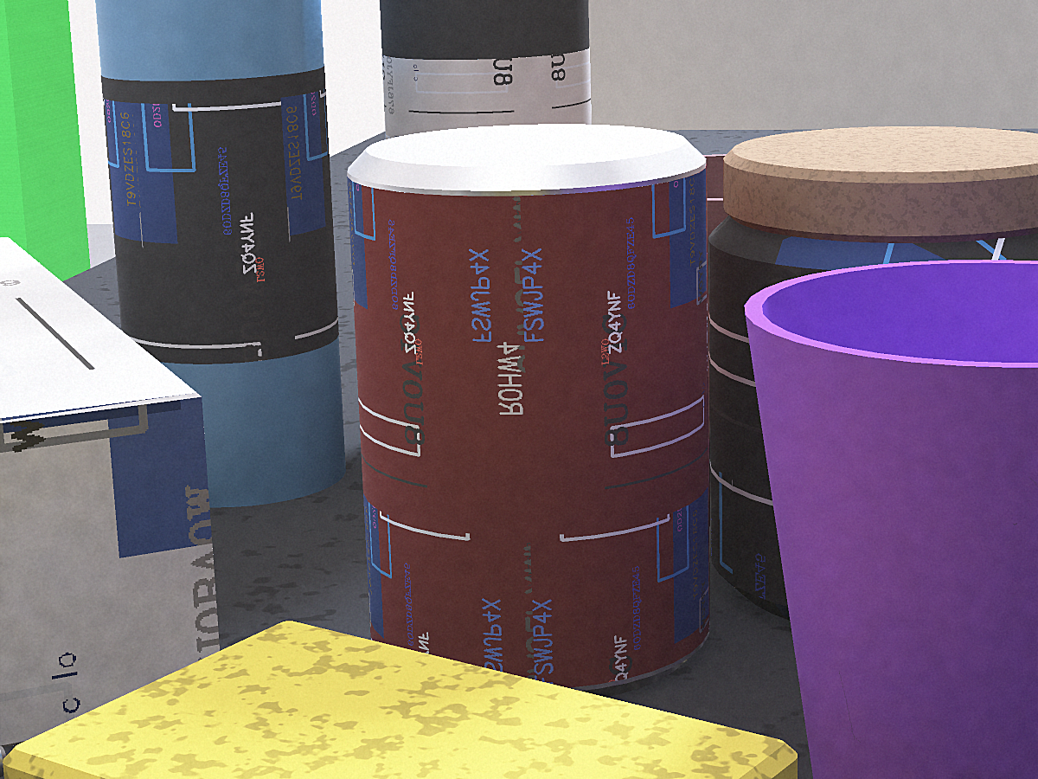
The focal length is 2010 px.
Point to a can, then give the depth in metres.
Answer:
[535, 398], 0.390 metres

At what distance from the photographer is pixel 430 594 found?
40.8 centimetres

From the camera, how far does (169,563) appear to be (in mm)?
403

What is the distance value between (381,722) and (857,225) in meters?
0.16

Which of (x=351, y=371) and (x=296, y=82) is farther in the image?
(x=351, y=371)

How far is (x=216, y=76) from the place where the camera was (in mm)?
518

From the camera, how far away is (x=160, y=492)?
39.9 cm

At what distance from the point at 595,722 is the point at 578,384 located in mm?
94

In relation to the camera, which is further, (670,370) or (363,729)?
(670,370)

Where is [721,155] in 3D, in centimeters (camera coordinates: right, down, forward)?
(5.8, -6.7, 57.4)

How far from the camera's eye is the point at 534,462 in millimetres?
393

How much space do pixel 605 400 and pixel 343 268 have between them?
1.629ft

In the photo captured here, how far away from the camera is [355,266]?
0.41 metres

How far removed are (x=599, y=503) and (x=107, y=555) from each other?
3.84 inches

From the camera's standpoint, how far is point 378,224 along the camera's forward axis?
0.40 meters

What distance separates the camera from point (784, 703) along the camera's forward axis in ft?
1.34

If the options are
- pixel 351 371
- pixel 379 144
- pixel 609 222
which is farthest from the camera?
pixel 351 371

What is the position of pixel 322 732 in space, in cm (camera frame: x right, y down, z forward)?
(-3.1, 5.3, 31.2)
